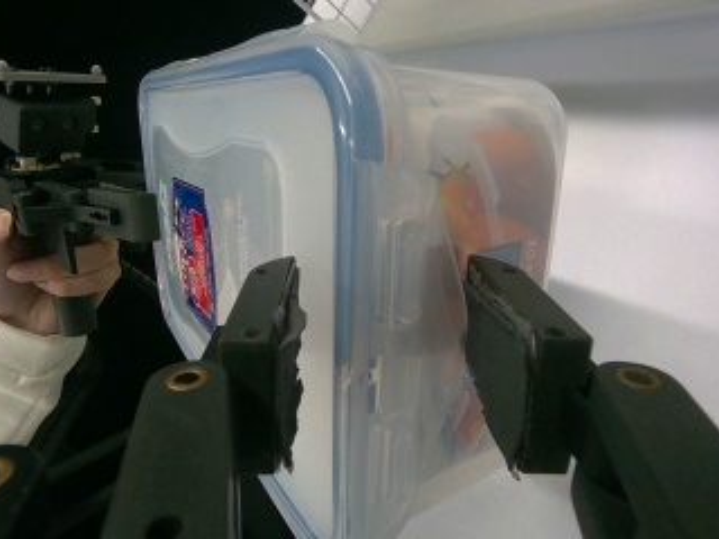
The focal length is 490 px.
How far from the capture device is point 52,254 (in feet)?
0.916

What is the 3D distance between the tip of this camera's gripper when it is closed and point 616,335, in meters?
0.108

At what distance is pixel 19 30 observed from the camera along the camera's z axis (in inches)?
36.31

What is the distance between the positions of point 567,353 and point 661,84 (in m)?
0.181

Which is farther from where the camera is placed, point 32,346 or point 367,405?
point 32,346

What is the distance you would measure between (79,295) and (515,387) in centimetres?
29.2

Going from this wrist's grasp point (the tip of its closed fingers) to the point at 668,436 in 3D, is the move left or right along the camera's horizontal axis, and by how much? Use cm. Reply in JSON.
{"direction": "right", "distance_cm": 3.3}

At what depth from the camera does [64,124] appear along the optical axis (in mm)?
279

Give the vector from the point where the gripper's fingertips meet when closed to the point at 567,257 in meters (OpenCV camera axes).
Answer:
(0.080, -0.014, 0.089)

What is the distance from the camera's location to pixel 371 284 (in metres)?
0.086

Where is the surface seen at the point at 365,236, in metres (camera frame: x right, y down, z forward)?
(0.001, -0.006, 0.083)

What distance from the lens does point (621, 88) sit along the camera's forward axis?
0.215 metres

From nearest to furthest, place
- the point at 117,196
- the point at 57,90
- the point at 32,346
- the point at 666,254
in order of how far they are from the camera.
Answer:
the point at 666,254
the point at 117,196
the point at 57,90
the point at 32,346

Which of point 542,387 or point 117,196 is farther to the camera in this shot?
point 117,196

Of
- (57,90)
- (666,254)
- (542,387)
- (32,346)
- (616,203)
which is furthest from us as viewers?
(32,346)

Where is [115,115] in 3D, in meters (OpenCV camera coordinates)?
(-0.534, -0.337, 1.042)

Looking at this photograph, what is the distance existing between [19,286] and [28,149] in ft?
0.286

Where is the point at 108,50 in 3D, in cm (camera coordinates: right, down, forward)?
(-53.1, -46.4, 100.6)

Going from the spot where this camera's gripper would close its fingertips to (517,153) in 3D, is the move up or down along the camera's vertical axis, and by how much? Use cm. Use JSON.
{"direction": "up", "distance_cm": 3.5}

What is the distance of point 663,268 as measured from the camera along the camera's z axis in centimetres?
17.3

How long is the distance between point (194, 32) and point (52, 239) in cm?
97.0

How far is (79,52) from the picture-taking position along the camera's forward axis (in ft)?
3.223

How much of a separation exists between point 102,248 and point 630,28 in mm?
308

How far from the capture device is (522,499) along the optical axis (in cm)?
17.5

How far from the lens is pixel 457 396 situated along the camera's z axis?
0.112m

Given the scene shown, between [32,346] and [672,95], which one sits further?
[32,346]

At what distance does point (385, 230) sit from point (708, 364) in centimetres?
12.8
